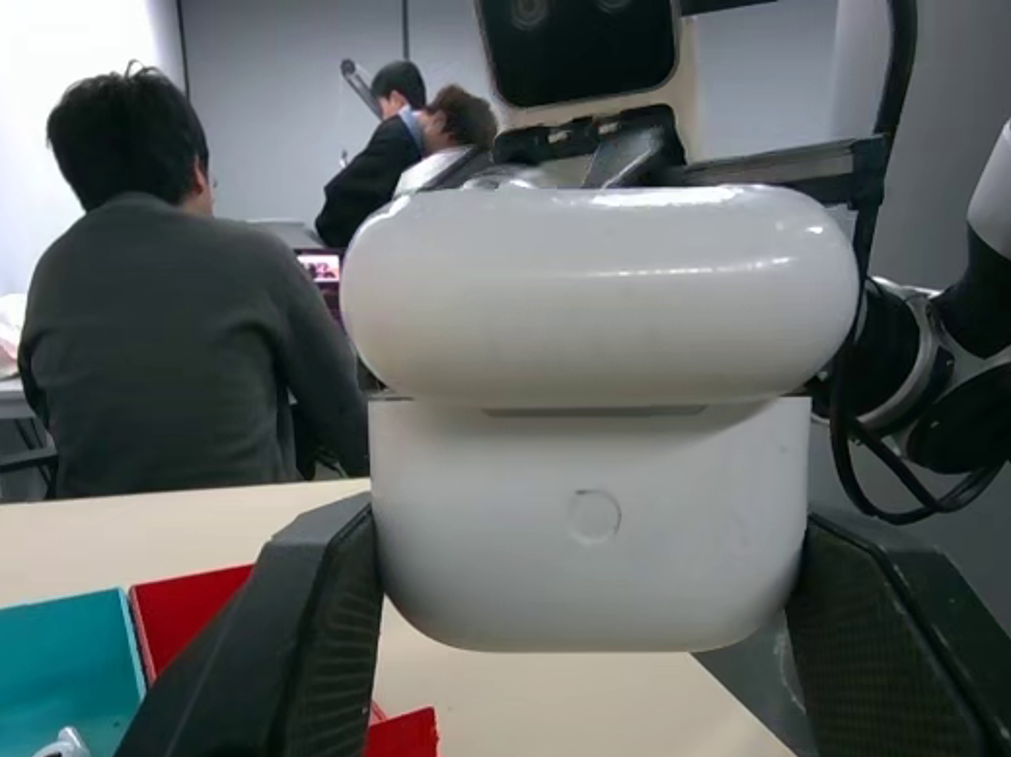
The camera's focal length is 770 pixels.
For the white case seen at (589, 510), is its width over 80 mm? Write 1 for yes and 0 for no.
0
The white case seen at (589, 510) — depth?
83 mm.
